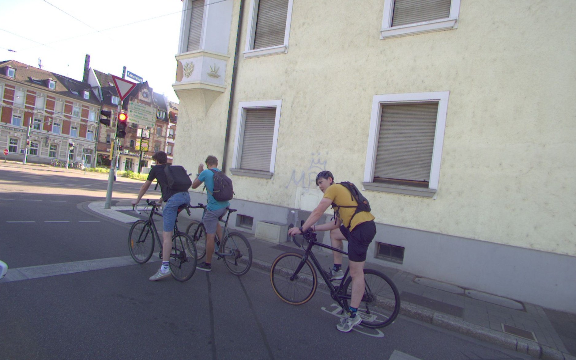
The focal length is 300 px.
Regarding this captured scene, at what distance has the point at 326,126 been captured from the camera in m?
7.44

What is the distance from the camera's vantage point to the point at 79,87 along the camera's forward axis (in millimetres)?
54924

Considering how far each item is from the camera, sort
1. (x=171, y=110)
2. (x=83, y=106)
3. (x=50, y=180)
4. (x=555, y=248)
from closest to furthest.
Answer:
(x=555, y=248), (x=50, y=180), (x=83, y=106), (x=171, y=110)

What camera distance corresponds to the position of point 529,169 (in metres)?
5.29

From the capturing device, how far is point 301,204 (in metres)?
7.66

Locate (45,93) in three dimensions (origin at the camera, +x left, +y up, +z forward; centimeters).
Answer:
(3807, 1307, 4833)

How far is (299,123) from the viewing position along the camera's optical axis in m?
7.86

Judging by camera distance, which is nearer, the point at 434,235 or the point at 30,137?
the point at 434,235

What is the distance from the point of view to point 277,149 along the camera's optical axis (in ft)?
26.7

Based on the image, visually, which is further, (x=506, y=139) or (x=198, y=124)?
(x=198, y=124)

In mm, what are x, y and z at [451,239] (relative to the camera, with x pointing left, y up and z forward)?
(-3159, -1105, 5766)

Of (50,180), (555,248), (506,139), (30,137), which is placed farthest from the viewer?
(30,137)

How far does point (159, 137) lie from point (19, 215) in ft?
205

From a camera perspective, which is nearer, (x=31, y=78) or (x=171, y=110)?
(x=31, y=78)

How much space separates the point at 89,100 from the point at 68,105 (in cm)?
342

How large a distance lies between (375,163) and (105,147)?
2411 inches

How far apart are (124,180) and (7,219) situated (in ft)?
76.4

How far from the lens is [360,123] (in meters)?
6.98

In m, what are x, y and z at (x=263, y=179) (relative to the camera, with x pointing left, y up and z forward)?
(0.68, 0.02, 8.33)

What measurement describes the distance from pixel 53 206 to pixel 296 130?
26.0 ft

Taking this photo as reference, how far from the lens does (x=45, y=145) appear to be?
160 feet

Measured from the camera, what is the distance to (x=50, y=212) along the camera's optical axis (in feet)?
27.6

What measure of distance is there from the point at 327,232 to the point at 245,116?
19.0 feet
